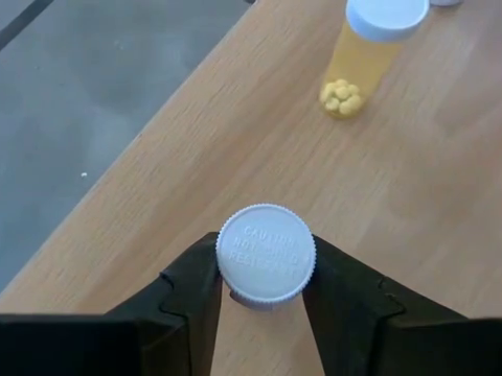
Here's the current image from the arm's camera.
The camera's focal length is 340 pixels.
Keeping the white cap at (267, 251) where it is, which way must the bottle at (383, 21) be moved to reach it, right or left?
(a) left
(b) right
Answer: (a) left
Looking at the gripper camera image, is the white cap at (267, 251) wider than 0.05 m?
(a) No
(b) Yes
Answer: (a) No
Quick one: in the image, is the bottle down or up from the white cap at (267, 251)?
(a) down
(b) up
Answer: (b) up
